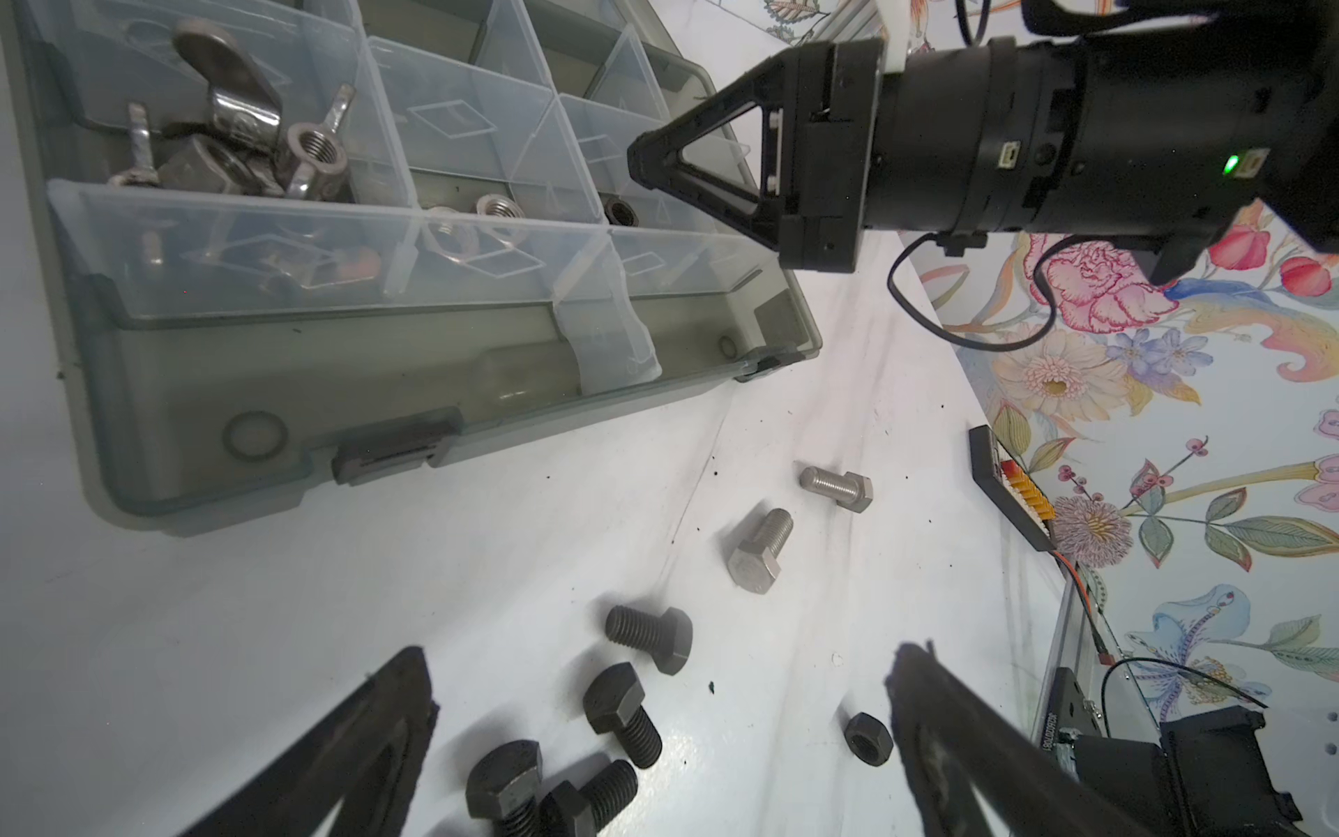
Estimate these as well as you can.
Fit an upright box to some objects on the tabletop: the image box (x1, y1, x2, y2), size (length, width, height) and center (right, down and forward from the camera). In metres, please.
black hex bolt: [583, 663, 663, 769]; [0.037, 0.020, 0.022]; [-0.018, 0.109, 0.181] m
black hex bolt: [605, 605, 693, 675]; [0.031, 0.023, 0.019]; [-0.011, 0.087, 0.199] m
silver hex bolt: [727, 508, 794, 594]; [0.046, 0.023, 0.024]; [0.049, 0.062, 0.257] m

